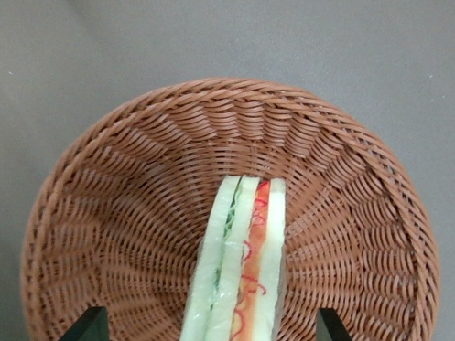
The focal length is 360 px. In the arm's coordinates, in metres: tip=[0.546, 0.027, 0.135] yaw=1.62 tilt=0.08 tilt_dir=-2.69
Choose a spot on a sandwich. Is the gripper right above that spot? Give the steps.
Sandwich: pixel (239, 278)
Spot straight below the gripper: (221, 284)
Offset right in the image ≈ 0.010 m
Offset up in the image ≈ 0.003 m
Image right, in the arm's axes = (cos(yaw), sin(yaw)) = (cos(1.62), sin(1.62)) = (-0.049, 0.999)
Image up, in the arm's axes = (-sin(yaw), cos(yaw)) = (-0.999, -0.049)
Move = offset right × image right + offset up × image up = 0.010 × (-0.049, 0.999) + 0.003 × (-0.999, -0.049) = (-0.003, 0.010) m
New position = tip + move = (0.546, 0.027) + (-0.003, 0.010) = (0.543, 0.037) m
Distance to move = √((-0.003)² + 0.010²) = 0.010 m
Lined up (within 0.02 m)? 0.010 < 0.02, so yes
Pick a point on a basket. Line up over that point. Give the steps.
Basket: pixel (121, 223)
Spot straight below the gripper: (221, 284)
Offset right in the image ≈ -0.088 m
Offset up in the image ≈ 0.022 m
Image right, in the arm's axes = (cos(yaw), sin(yaw)) = (cos(1.62), sin(1.62)) = (-0.049, 0.999)
Image up, in the arm's axes = (-sin(yaw), cos(yaw)) = (-0.999, -0.049)
Move = offset right × image right + offset up × image up = -0.088 × (-0.049, 0.999) + 0.022 × (-0.999, -0.049) = (-0.018, -0.089) m
New position = tip + move = (0.546, 0.027) + (-0.018, -0.089) = (0.528, -0.062) m
Distance to move = √((-0.018)² + (-0.089)²) = 0.091 m
Lined up before moving (within 0.02 m)? 0.091 ≥ 0.02, so no
